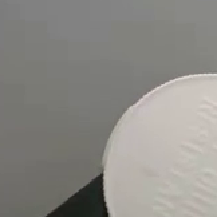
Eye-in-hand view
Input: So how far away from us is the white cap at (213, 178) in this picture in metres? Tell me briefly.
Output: Looks like 0.089m.
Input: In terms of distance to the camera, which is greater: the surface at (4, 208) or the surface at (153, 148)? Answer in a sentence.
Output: It would be the surface at (4, 208).
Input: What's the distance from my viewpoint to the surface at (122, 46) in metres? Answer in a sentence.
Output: The surface at (122, 46) sits about 0.172m away.
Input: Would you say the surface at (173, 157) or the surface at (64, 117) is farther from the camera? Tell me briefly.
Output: The surface at (64, 117), by depth.
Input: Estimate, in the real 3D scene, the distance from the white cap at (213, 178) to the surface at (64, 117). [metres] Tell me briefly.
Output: roughly 0.086m
